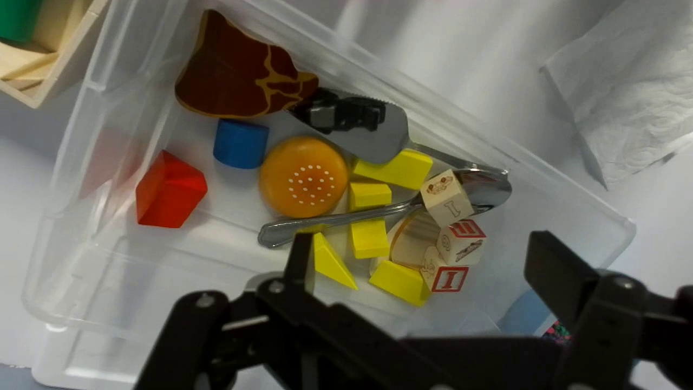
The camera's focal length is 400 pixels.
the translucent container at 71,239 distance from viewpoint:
31.1 cm
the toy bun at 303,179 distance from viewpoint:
30.6 cm
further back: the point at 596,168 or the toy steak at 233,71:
The point at 596,168
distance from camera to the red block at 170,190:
27.2 cm
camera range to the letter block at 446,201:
32.1 cm
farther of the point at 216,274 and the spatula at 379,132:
The point at 216,274
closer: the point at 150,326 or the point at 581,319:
The point at 581,319
